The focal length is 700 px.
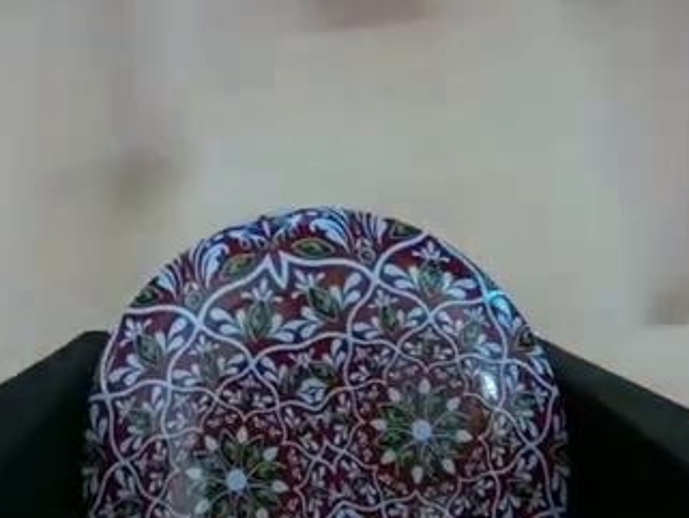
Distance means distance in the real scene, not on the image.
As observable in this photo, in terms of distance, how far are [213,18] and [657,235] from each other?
0.587 feet

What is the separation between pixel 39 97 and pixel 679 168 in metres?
0.239

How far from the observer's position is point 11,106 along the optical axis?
0.271 m

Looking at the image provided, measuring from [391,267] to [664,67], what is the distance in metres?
0.208

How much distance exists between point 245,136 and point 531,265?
0.112m

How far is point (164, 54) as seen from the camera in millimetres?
269

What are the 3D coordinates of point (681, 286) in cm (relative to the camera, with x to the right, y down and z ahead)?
(10.8, 0.9, 24.2)

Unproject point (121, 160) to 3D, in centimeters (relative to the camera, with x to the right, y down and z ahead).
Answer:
(-8.8, -3.9, 26.4)

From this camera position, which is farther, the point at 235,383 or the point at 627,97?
the point at 627,97

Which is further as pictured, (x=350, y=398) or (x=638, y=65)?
(x=638, y=65)

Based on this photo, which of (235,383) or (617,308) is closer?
(235,383)

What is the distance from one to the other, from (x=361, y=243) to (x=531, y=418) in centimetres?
2.8

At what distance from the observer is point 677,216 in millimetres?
245

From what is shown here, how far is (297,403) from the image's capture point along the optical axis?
7.9 centimetres

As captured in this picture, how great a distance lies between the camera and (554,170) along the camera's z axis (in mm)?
251

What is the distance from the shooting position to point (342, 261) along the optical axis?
0.085 meters

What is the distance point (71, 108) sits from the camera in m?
0.269

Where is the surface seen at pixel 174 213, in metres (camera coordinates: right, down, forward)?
(-0.065, -0.017, 0.259)

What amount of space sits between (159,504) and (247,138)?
20.0 centimetres

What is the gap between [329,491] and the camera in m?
0.078

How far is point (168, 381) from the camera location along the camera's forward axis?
0.078 metres
